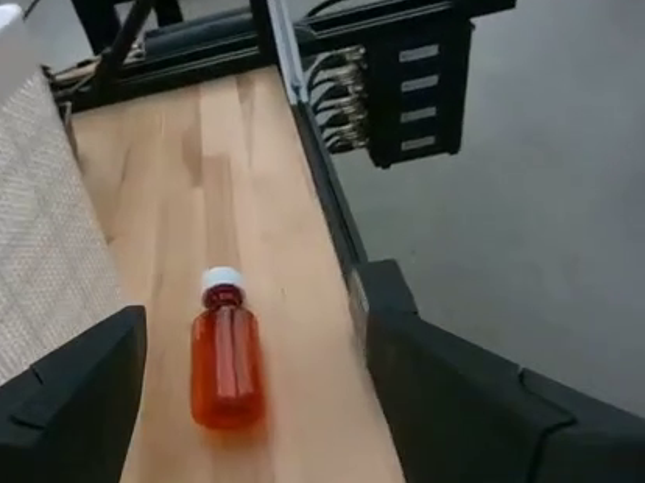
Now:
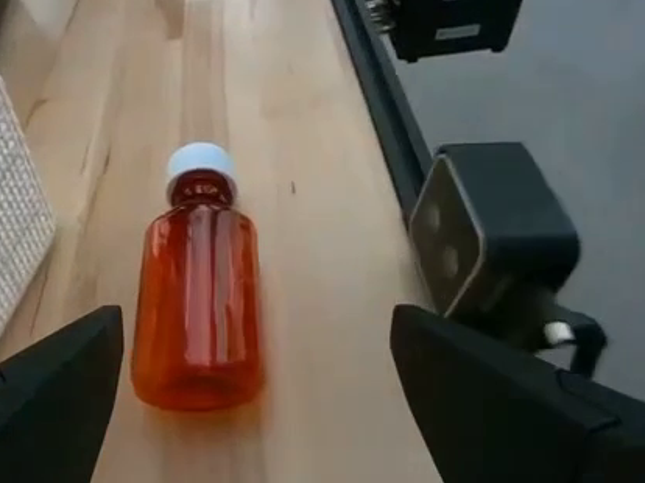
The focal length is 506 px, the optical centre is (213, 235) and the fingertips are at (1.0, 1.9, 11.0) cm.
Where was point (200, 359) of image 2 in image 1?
[228, 396]
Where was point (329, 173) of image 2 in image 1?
[305, 279]
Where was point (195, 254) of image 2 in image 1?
[221, 336]
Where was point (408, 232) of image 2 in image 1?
[349, 316]
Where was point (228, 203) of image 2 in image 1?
[240, 304]
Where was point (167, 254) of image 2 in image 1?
[205, 337]
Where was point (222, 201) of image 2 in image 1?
[236, 303]
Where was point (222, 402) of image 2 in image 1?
[243, 422]
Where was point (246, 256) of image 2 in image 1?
[251, 334]
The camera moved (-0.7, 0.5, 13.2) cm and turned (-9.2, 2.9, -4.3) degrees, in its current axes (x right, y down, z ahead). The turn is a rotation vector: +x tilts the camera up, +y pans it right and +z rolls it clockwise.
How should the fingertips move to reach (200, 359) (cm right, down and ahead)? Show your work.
Match in image 1: (228, 396)
Lens distortion: small
With the camera's turn undone = (228, 396) rotated by (9.2, -2.9, 4.3) degrees = (194, 310)
Parallax in y = 310 - 359 = -49 px
Pixels from centre = 310 - 235 = 75 px
Depth = (focal length * move down - pixels from centre * move ahead) / parallax = (506 * 0.5 - 75 * 13.2) / (-49) = (253 - 990) / (-49) = -737 / (-49) = 15.0 cm
Right of the camera = (x - centre x) * depth / focal length = (200 - 213) * 15.0 / 506 = -0.4 cm
Down from the camera = (y - centre y) * depth / focal length = (359 - 235) * 15.0 / 506 = 3.7 cm
From the fingertips = (right, down, depth) - fingertips = (-0.4, 3.7, 15.0) - (1.0, 1.9, 11.0) = (-1.4, 1.8, 4.0) cm
Between the fingers? no
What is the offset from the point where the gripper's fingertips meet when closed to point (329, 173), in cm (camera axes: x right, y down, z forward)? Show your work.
Match in image 1: (305, 279)
Lens distortion: small
With the camera's turn undone = (305, 279) rotated by (9.2, -2.9, 4.3) degrees = (278, 203)
Parallax in x = 278 - 329 = -51 px
Pixels from centre = 278 - 213 = 65 px
Depth = (focal length * move right - pixels from centre * move ahead) / parallax = (506 * (-0.7) - 65 * 13.2) / (-51) = (-354.2 - 858) / (-51) = -1212.2 / (-51) = 23.8 cm
Right of the camera = (x - centre x) * depth / focal length = (329 - 213) * 23.8 / 506 = 5.5 cm
Down from the camera = (y - centre y) * depth / focal length = (173 - 235) * 23.8 / 506 = -2.9 cm
From the fingertips = (right, down, depth) - fingertips = (5.5, -2.9, 23.8) - (1.0, 1.9, 11.0) = (4.5, -4.8, 12.8) cm
Between the fingers? no
